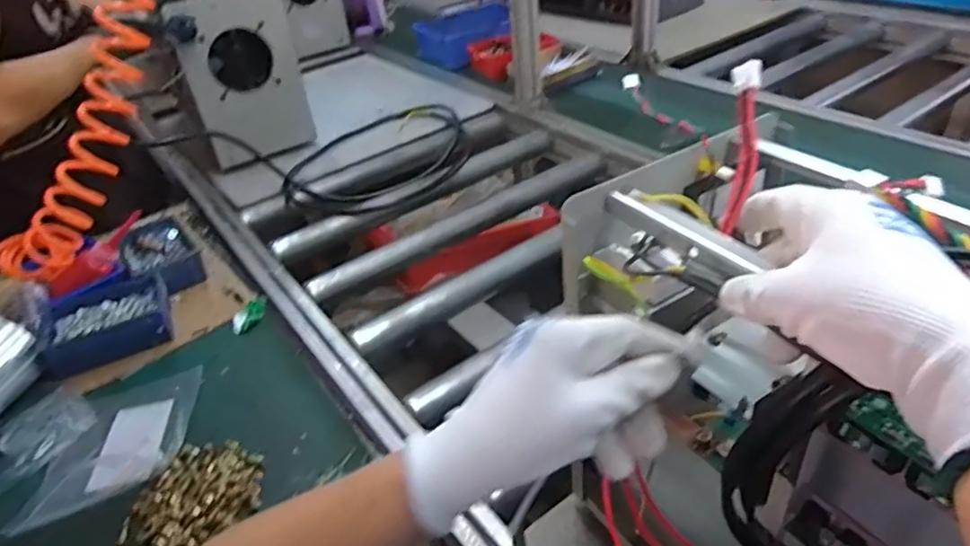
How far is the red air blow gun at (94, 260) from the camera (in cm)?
81.5
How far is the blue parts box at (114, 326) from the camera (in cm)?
78.0
